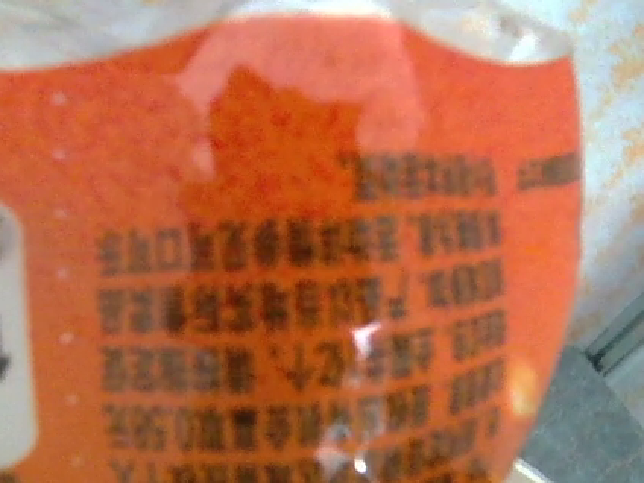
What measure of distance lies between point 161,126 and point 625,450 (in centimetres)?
69.9

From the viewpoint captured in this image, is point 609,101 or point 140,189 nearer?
point 140,189

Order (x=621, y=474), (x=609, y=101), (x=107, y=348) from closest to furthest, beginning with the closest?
(x=107, y=348) < (x=609, y=101) < (x=621, y=474)

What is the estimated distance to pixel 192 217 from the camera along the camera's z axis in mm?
50

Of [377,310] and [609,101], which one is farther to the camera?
[609,101]

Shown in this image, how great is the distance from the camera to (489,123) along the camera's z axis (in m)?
0.061

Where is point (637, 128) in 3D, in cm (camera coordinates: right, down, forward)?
(22.5, -8.0, 46.4)

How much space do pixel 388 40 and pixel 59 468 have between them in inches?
1.91

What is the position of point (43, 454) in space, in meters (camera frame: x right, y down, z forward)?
(-0.025, 0.019, 0.049)

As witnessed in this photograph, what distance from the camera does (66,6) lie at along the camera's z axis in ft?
0.783

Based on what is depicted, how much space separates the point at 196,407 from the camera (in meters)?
0.050

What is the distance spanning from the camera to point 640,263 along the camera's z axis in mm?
637

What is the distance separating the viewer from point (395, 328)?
5.5 centimetres

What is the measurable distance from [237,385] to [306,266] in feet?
0.039

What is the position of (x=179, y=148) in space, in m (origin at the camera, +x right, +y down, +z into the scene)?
(-0.012, -0.008, 0.050)

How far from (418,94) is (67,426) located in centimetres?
4.3

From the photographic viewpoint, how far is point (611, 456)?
0.619 metres

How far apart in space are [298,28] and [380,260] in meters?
0.022

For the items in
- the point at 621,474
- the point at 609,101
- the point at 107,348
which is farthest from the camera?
the point at 621,474

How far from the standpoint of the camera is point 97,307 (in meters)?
0.049

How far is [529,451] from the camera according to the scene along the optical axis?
1.931ft

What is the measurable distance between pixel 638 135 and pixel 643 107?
0.030 meters
